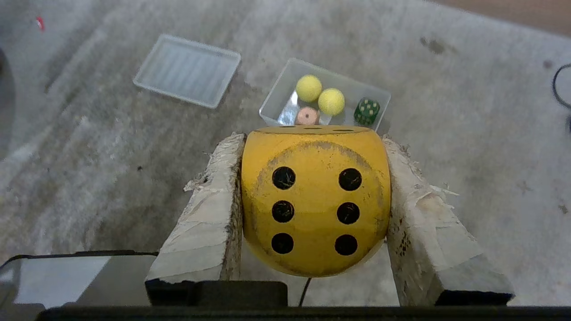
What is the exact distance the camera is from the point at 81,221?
70.8cm

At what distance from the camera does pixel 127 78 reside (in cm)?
84.1

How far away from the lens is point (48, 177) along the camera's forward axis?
29.73 inches

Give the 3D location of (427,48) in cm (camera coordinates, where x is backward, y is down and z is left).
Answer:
(-80.2, -32.3, -40.3)

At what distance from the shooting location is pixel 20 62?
0.896 m

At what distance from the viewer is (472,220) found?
0.647m

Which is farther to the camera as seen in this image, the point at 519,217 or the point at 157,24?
the point at 157,24

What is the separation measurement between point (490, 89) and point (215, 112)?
28.97 inches

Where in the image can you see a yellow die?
[315,200]

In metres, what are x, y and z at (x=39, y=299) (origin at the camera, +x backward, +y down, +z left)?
(-0.400, 0.192, 0.343)

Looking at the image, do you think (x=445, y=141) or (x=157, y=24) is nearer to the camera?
(x=445, y=141)

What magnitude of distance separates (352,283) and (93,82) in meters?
0.903

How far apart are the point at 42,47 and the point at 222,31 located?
1.917ft

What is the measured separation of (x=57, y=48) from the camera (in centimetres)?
90.3

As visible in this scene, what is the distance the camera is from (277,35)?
2.796 ft

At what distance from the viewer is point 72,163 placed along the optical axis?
2.505 ft

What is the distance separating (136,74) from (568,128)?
117.4cm

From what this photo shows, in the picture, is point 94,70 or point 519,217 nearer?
point 519,217
